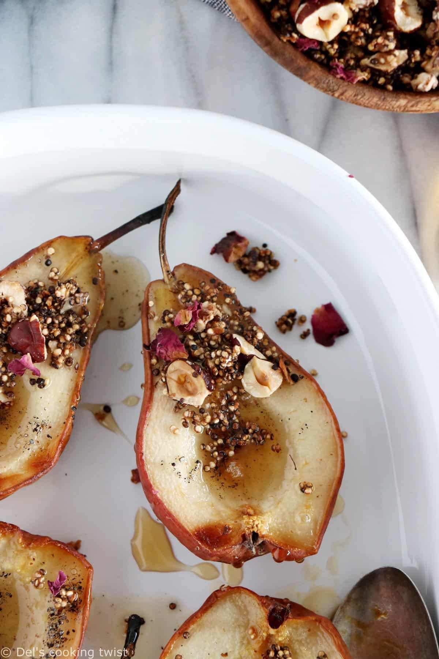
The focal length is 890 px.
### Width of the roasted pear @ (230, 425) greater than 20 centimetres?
No.

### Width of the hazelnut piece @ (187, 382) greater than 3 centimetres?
No.

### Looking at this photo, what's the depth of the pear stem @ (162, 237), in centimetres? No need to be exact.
31 centimetres from the camera.

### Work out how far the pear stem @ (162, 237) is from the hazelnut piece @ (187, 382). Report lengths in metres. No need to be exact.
Roughly 0.06 metres.

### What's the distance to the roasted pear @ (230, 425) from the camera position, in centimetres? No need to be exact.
30 centimetres.

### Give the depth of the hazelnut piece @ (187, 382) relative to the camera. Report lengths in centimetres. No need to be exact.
That's 28 centimetres.

